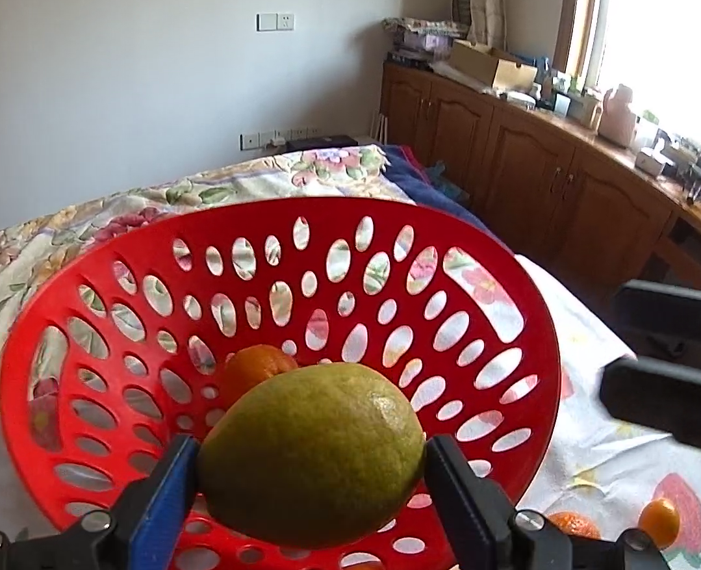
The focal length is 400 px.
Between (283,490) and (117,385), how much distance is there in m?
0.140

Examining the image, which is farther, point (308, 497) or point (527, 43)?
point (527, 43)

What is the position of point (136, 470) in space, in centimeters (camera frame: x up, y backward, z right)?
(-8.6, -15.5, -10.2)

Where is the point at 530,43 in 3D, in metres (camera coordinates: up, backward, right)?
(1.161, -1.497, 0.864)

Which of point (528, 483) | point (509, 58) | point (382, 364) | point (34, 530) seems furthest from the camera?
point (509, 58)

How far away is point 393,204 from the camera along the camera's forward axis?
0.250 m

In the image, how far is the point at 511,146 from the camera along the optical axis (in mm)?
1399

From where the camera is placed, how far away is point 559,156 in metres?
1.213

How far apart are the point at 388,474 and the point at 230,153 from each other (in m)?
1.979

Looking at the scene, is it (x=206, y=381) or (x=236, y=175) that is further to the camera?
(x=236, y=175)

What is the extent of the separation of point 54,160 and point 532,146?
1.973 metres

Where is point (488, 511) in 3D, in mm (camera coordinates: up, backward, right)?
(-48, -73, 32)

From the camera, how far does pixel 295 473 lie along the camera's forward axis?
0.295 ft

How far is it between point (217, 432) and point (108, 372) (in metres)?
0.121

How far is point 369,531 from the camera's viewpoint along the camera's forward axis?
9.5 centimetres

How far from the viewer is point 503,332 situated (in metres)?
0.313

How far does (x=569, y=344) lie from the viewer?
0.313m

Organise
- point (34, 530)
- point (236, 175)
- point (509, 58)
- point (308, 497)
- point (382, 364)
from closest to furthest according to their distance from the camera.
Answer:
point (308, 497) → point (34, 530) → point (382, 364) → point (236, 175) → point (509, 58)

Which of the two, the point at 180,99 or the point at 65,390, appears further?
the point at 180,99

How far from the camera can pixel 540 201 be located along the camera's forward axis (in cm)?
135.0

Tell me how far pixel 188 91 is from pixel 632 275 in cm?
188.7

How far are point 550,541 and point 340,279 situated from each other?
0.217 meters

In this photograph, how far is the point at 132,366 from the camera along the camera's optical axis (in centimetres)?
20.0
